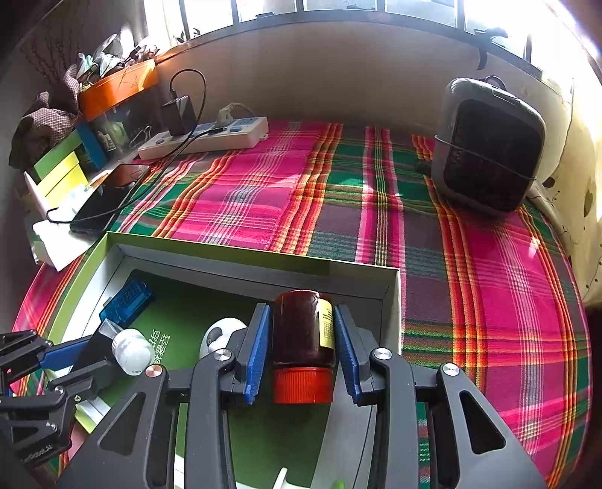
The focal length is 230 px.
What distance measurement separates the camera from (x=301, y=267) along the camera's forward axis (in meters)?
0.130

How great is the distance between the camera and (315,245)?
17.7 cm

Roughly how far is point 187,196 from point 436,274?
10.08 inches

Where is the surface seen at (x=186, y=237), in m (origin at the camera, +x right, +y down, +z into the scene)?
(-0.103, -0.014, 0.195)

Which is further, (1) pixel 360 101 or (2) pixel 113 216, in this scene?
(1) pixel 360 101

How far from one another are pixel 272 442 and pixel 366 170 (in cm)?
26.3

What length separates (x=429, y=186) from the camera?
222 mm

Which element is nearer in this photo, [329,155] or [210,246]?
[210,246]

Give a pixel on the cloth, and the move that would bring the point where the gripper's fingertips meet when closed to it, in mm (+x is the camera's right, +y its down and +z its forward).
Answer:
[263, 196], offset (-36, -92, 91)

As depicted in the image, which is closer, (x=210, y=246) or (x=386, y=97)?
(x=210, y=246)

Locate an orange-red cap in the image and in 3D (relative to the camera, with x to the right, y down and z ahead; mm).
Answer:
(303, 386), at (2, 58, 89)

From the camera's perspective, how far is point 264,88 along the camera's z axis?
36.2 cm

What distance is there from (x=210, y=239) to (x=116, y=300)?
0.098m

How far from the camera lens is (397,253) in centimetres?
16.7

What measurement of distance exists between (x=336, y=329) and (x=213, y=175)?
0.786 ft

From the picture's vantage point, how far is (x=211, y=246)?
5.36 inches

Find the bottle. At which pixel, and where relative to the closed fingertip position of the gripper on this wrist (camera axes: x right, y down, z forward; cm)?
(303,331), offset (0.1, 0.0, -2.7)

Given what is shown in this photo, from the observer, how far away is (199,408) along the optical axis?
5.1 centimetres

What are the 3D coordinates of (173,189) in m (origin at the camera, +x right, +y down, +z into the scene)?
(-0.157, -0.078, 0.251)

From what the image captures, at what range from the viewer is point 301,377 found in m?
0.091
